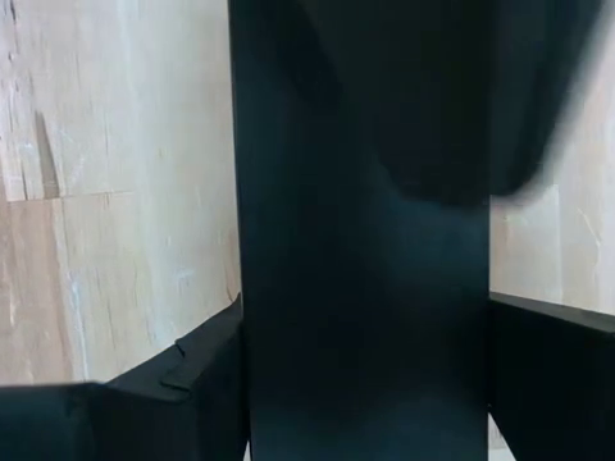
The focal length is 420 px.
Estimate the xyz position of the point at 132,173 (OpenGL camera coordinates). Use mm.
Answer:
(-57, 18, -136)

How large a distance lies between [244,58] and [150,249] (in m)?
0.081

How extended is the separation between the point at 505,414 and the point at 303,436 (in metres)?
0.041

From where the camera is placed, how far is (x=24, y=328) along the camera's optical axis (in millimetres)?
141

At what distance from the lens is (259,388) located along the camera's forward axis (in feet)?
0.276

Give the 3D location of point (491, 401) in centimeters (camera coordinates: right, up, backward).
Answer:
(3.9, -3.6, -8.5)

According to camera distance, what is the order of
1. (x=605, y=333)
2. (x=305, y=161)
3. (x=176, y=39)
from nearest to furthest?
(x=605, y=333) → (x=305, y=161) → (x=176, y=39)

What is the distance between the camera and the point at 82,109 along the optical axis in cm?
13.5

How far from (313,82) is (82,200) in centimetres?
9.6

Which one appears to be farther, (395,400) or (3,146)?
(3,146)

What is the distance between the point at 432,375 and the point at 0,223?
14.2 cm

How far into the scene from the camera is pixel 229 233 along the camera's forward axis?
136 millimetres

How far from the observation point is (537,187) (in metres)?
0.132

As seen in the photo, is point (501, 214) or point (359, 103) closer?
point (359, 103)

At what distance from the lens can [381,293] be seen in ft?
0.271

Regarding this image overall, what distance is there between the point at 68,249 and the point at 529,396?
0.138 m

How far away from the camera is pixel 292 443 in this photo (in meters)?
0.086

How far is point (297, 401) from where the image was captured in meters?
0.084

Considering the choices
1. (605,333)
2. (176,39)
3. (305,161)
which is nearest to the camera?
(605,333)

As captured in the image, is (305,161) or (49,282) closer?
(305,161)

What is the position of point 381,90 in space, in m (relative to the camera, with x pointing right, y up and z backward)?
(0.014, 0.027, -0.079)

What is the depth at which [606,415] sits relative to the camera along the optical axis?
5.9 centimetres

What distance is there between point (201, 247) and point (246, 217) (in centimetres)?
6.1
